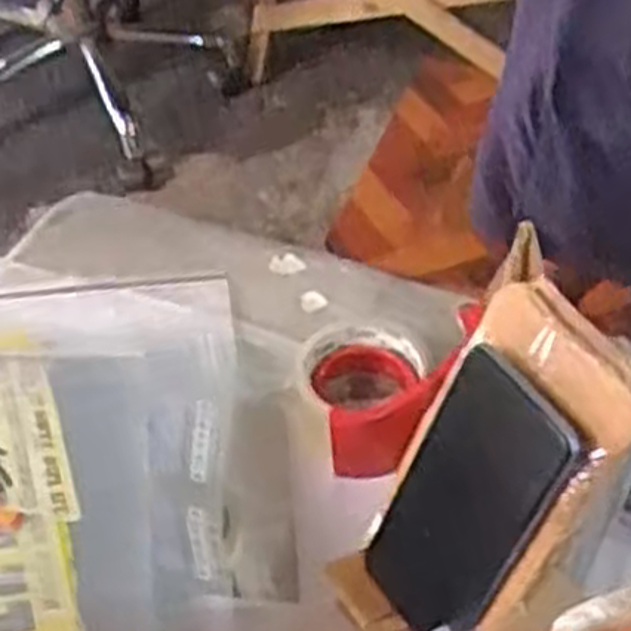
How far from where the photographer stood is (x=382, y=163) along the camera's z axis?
2607mm

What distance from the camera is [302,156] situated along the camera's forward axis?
2.390 metres

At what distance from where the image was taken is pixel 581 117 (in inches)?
45.72

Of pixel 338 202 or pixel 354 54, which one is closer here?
pixel 338 202

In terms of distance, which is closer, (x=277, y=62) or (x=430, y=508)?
(x=430, y=508)

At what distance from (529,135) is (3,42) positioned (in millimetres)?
1928

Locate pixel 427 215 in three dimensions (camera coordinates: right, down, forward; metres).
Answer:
(0.240, -0.214, 2.462)

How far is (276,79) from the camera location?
8.938 ft

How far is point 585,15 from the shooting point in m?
1.107

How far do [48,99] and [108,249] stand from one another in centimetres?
172.6

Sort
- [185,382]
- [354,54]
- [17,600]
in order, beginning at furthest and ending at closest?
1. [354,54]
2. [185,382]
3. [17,600]

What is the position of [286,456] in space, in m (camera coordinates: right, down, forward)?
(-0.021, 0.105, 0.844)

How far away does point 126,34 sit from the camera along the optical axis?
2.739 metres

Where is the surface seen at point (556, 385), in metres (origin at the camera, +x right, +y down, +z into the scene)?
(0.116, 0.034, 0.548)

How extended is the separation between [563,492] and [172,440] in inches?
11.33

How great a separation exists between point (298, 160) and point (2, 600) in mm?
1889

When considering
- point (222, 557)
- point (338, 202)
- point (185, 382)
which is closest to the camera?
point (222, 557)

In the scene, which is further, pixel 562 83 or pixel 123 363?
pixel 562 83

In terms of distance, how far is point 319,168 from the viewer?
2.333 metres

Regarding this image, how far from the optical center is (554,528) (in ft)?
1.833

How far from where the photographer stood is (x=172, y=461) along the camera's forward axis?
0.736 meters

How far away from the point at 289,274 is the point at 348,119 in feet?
6.036

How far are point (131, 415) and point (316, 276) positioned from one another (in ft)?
0.798
